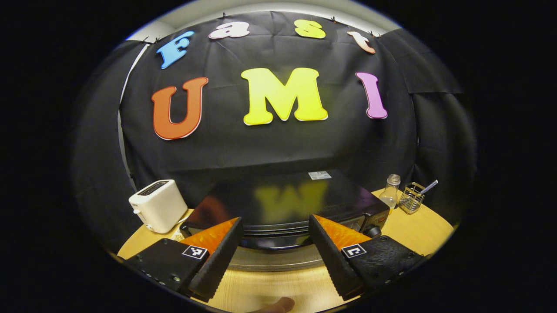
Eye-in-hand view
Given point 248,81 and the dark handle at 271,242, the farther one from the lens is point 248,81.
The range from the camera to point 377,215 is 15 cm.
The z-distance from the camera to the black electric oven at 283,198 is 23 cm.
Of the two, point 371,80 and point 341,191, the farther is point 371,80.
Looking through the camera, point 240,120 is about 51 cm away.
